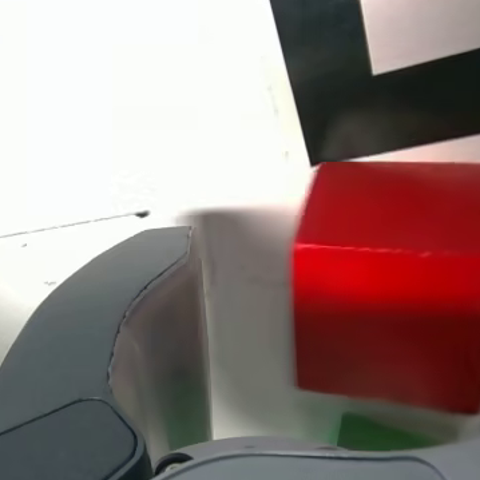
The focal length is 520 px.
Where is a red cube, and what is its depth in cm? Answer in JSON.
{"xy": [409, 249], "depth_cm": 9.4}
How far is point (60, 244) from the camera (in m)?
0.176
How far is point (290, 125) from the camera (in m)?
0.127
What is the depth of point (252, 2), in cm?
11.4
